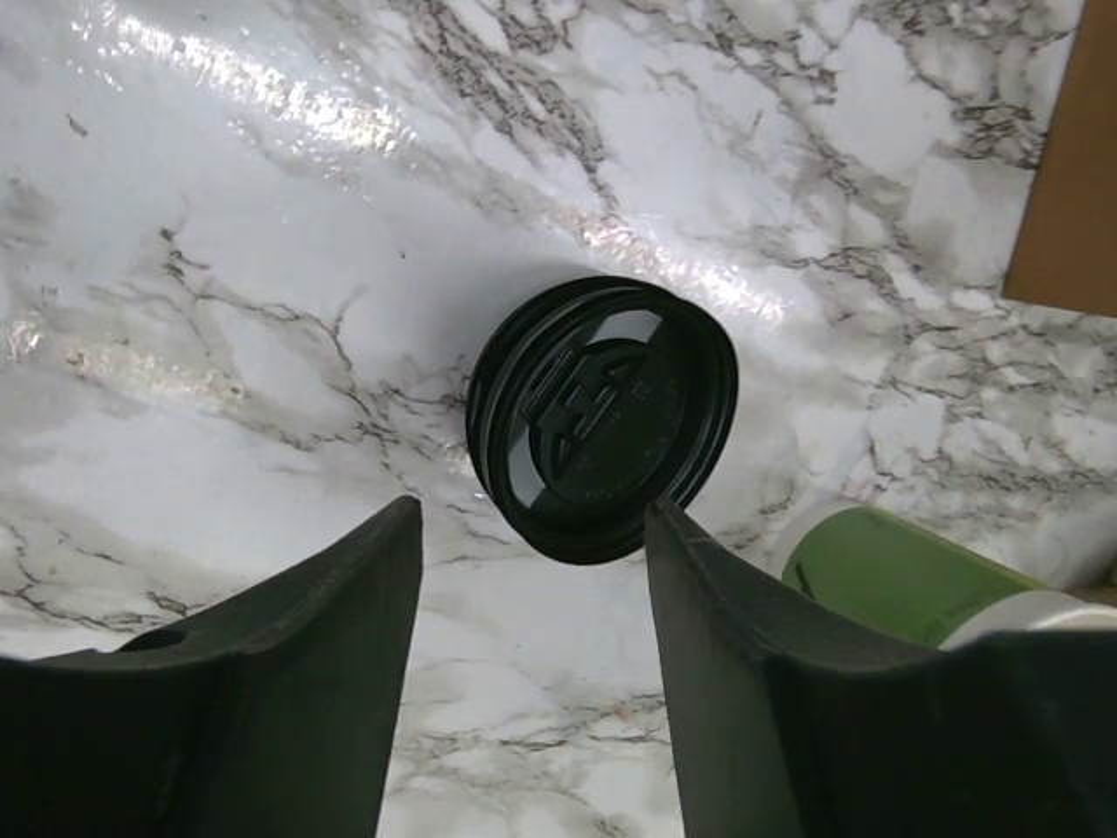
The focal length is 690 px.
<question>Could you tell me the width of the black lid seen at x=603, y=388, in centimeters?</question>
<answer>It measures about 9.1 centimeters.</answer>
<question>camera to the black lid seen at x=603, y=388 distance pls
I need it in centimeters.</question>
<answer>22.0 centimeters from the camera.</answer>
